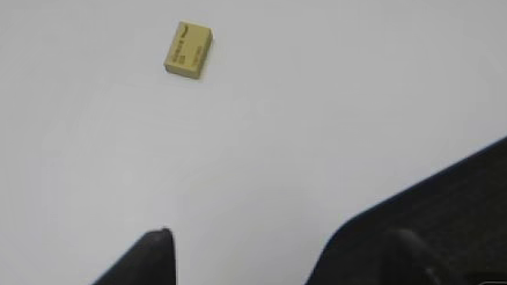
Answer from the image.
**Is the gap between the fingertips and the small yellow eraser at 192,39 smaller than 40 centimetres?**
Yes.

